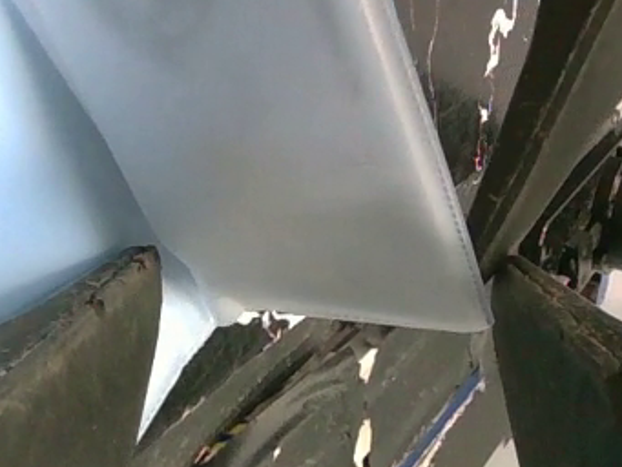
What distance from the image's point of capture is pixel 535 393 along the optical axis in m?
0.12

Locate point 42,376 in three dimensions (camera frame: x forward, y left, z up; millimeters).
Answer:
(94, 31, -16)

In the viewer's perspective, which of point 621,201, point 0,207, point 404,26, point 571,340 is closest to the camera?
point 571,340

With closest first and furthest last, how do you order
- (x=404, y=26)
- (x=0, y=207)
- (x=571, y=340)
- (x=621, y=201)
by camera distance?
(x=571, y=340), (x=0, y=207), (x=404, y=26), (x=621, y=201)

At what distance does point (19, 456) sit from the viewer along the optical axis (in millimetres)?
88

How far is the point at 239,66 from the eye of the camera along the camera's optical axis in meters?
0.11

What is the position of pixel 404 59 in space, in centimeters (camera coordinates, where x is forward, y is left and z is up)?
(10.3, -1.2, 2.3)

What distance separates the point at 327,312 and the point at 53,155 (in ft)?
0.19

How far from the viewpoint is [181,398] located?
0.18 meters

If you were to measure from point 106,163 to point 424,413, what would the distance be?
0.654 ft

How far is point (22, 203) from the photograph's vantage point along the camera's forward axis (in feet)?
0.42

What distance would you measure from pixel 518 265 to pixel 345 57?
0.175 ft

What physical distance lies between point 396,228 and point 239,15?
42mm

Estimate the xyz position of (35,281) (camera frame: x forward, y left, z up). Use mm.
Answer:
(134, 46, -8)

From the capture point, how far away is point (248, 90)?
0.372ft

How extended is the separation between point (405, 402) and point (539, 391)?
0.18m

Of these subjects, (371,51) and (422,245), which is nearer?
(371,51)

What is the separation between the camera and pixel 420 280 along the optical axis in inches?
5.25

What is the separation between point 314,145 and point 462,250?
0.097 feet

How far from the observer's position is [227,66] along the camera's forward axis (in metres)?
0.11

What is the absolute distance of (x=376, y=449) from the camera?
0.28m

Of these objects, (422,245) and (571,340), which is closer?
(571,340)
